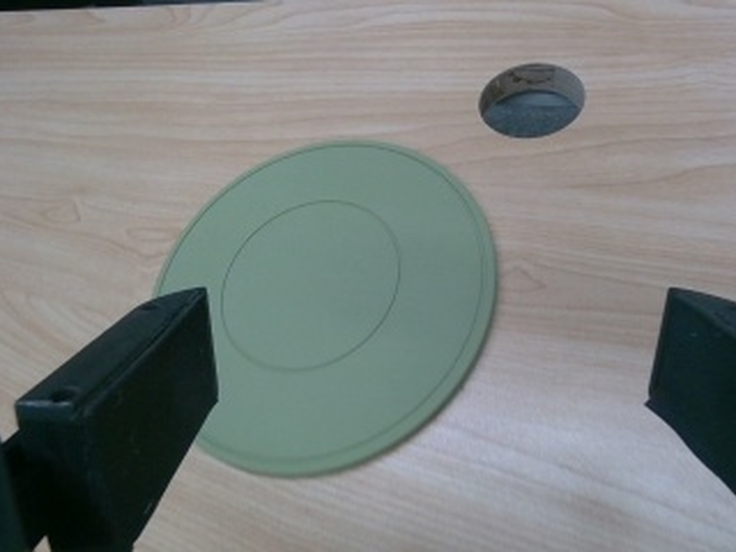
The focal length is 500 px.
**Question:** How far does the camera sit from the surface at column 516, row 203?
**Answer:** It's roughly 215 mm from the lens.

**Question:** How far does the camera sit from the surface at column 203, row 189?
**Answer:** It's roughly 274 mm from the lens.

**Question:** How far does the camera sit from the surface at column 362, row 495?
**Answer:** It's roughly 178 mm from the lens.

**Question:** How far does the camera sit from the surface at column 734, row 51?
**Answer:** It's roughly 219 mm from the lens.

